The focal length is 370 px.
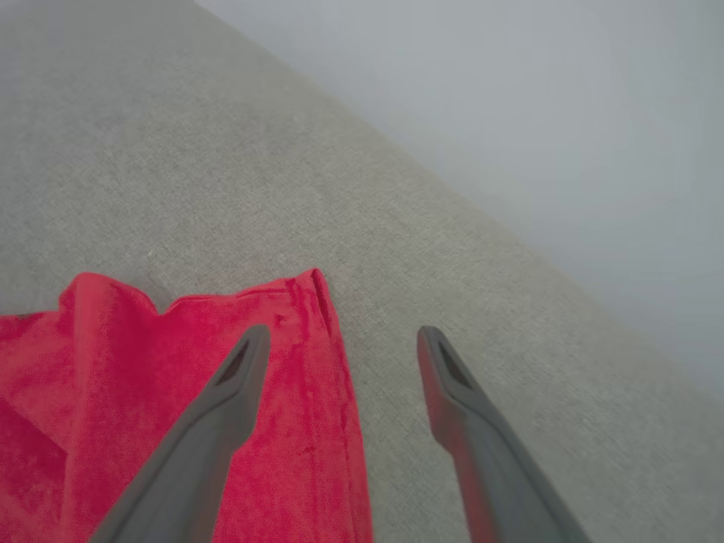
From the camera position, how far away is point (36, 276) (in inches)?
8.26

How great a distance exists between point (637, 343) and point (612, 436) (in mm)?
79

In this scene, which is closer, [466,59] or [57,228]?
[57,228]

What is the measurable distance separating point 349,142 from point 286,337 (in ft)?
0.608

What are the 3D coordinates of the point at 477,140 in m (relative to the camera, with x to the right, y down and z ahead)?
(0.122, -0.139, 0.406)

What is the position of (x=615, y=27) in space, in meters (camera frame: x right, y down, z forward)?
(0.182, -0.176, 0.273)

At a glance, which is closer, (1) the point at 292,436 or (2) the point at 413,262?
(1) the point at 292,436

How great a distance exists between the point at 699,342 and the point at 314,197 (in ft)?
1.372

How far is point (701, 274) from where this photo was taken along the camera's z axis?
1.147ft

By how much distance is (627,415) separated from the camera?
0.234m

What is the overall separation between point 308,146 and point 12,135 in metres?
0.227

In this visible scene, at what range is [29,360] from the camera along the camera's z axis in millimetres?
177

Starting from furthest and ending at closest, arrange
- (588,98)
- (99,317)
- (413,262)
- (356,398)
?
(588,98), (413,262), (356,398), (99,317)

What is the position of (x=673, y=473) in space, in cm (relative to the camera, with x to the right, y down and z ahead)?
(18.2, 11.8, 22.2)

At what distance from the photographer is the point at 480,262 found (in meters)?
0.275

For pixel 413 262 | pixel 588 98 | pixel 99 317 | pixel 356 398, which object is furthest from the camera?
pixel 588 98

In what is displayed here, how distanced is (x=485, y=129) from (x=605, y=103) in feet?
0.356

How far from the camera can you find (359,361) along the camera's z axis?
0.707ft

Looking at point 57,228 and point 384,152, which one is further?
point 384,152

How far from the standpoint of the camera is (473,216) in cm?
30.5

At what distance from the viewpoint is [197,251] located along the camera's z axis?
23.3 cm

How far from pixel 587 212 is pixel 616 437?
9.13 inches

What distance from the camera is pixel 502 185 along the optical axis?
0.423 meters
